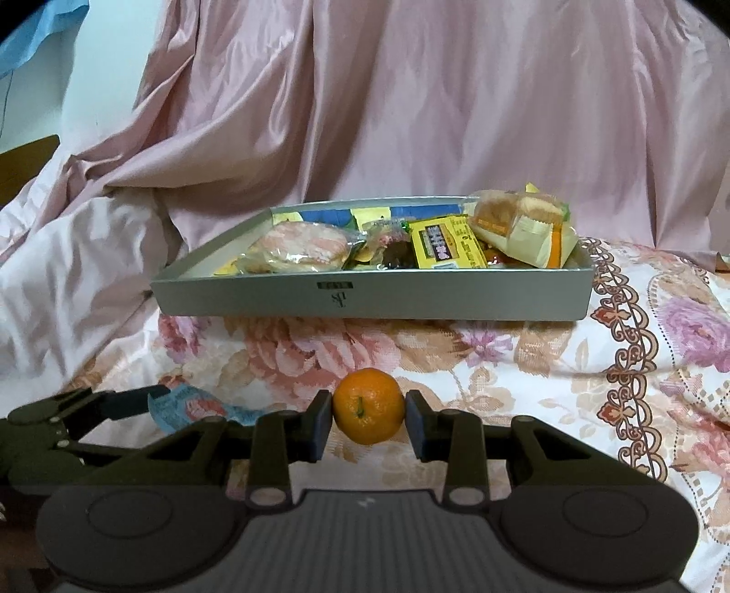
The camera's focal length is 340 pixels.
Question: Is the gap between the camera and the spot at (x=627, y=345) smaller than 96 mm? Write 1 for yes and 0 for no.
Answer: 0

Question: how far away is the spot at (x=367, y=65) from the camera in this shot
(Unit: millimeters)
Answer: Approximately 425 mm.

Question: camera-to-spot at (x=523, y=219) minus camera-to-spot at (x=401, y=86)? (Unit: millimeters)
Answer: Approximately -244 mm.

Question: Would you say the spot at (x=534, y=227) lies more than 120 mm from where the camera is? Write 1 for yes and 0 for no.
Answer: 1

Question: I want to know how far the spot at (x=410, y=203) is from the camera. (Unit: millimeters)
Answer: Approximately 407 mm.

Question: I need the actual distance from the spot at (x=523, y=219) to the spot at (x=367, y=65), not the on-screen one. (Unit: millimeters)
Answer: Approximately 419 mm.

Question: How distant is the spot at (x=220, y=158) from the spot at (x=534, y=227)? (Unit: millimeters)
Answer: Approximately 361 mm.

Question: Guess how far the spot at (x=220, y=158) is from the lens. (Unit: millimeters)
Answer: Approximately 358 mm.

